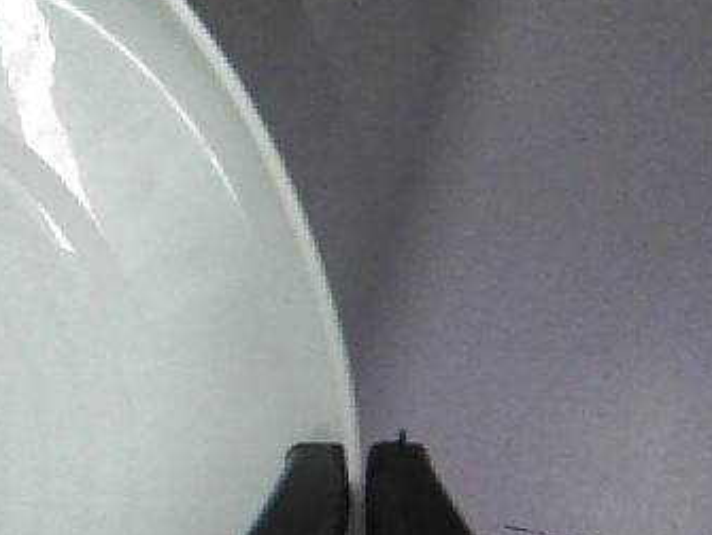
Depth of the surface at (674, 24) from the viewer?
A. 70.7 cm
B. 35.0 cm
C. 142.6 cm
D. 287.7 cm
C
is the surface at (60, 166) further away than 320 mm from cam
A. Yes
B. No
B
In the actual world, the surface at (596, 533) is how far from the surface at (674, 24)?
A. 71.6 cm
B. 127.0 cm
A
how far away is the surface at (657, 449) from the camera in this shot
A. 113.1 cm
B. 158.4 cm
A
